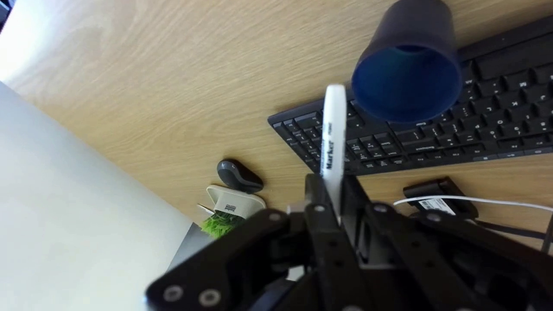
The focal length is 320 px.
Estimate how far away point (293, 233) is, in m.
0.120
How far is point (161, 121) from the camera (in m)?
0.575
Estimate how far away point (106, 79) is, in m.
0.527
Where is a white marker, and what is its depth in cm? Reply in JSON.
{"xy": [333, 147], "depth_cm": 16.3}
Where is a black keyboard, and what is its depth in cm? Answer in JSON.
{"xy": [496, 125], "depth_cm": 31.4}
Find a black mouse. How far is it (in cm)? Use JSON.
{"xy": [236, 176], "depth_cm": 58.4}
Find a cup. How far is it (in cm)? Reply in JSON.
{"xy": [406, 79], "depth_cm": 25.6}
